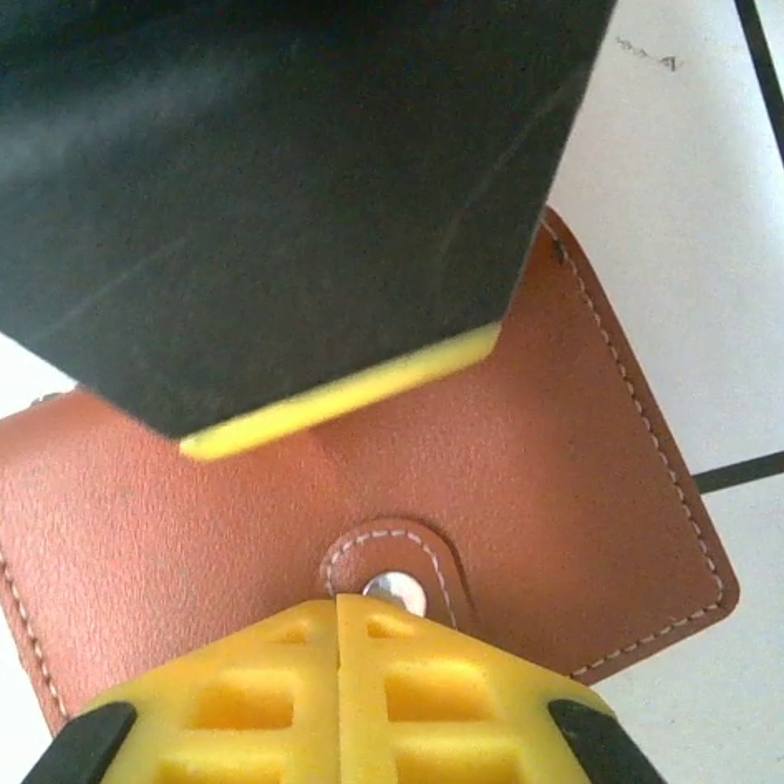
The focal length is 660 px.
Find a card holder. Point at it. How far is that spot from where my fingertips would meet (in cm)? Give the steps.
Where the fingertips would meet: at (337, 634), depth ≈ 9.3 cm
Card holder: at (572, 469), depth ≈ 10.1 cm
Ahead = object depth - fingertip depth = 10.1 - 9.3 = 0.8 cm
Right of the fingertips ≈ 3.6 cm
Down from the fingertips ≈ -2.3 cm
Distance = sqrt(ahead^2 + right^2 + down^2) = sqrt(0.8^2 + 3.6^2 + (-2.3)^2) = 4.3 cm
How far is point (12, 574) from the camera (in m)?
0.097
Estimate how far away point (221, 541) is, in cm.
9.8
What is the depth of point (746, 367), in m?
0.122
